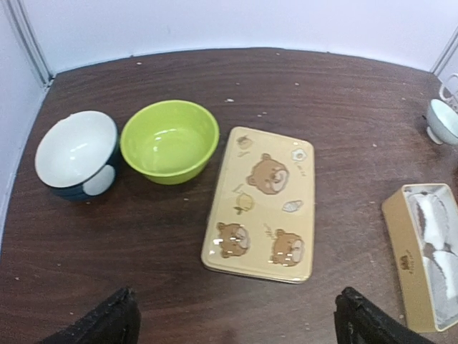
Q1. Could you work out how far sideways the hand needs to shift to line up with the green bowl near <169, 139>?
1: 91 millimeters to the left 2: 91 millimeters to the right
A1. 1

Q2. Is the bear-printed lid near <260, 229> rightward of where the gripper currently is?
1: No 2: Yes
A2. 2

Q3. Camera view: the white bowl near <75, 152> left or right of the gripper?
1: left 2: right
A3. 1

